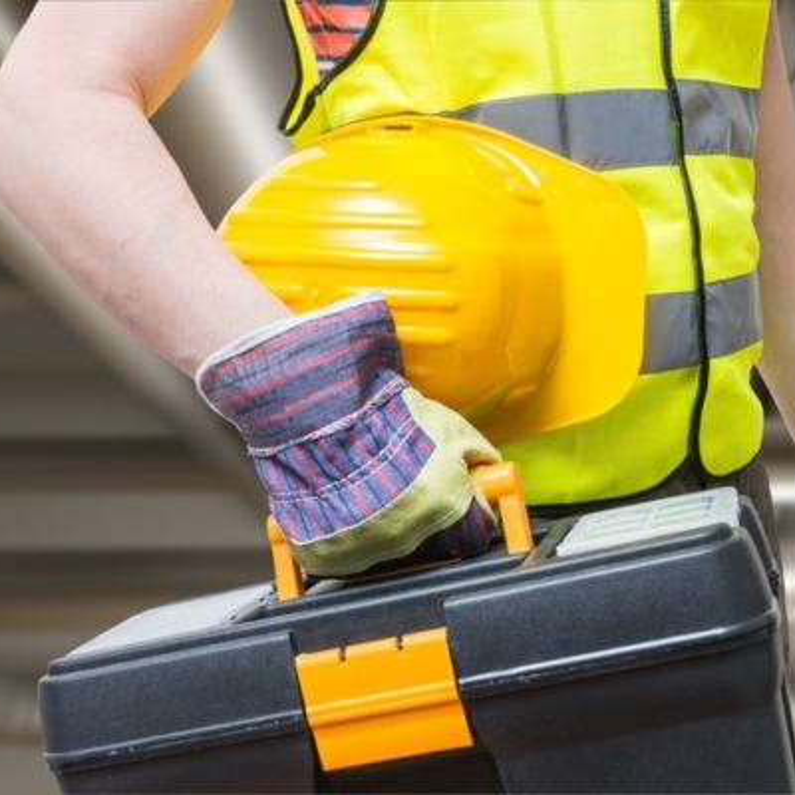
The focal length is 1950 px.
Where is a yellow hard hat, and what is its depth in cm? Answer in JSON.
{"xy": [464, 261], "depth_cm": 122.1}
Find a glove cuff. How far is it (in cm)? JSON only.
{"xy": [307, 374], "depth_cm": 115.4}
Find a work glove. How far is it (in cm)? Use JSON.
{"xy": [348, 442], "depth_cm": 116.4}
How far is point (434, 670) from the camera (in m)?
1.135
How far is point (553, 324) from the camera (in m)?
1.317
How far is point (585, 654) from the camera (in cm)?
111.8
